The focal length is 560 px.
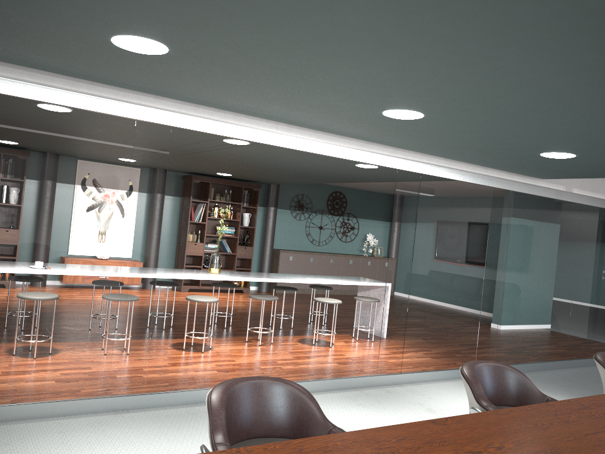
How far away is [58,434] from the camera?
3154mm

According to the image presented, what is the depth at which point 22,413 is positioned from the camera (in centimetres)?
331

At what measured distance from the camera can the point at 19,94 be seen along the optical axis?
3205 mm

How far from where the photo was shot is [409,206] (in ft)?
16.2

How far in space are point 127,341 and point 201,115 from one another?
1.56 m

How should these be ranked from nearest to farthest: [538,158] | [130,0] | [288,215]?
[130,0] < [538,158] < [288,215]

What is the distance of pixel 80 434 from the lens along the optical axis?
3.19m

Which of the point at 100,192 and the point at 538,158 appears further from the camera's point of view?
the point at 538,158

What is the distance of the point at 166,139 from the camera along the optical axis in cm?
371

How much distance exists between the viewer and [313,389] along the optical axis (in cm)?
443

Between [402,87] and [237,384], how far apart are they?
1.66m

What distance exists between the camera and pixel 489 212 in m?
5.49

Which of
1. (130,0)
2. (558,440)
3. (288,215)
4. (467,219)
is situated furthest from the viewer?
(288,215)

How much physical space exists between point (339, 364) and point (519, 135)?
285 cm

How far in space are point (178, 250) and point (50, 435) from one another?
21.9 feet

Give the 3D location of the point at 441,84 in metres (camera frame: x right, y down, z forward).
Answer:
(0.66, -0.67, 2.63)

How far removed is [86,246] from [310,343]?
3.38 meters

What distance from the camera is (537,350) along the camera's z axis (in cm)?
604

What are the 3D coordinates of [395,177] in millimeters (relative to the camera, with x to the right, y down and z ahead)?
(1167, -621, 7005)

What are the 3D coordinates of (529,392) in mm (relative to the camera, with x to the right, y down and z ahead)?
(1034, 753, 2540)

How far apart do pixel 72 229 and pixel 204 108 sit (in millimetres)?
1147

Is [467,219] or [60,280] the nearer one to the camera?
[60,280]
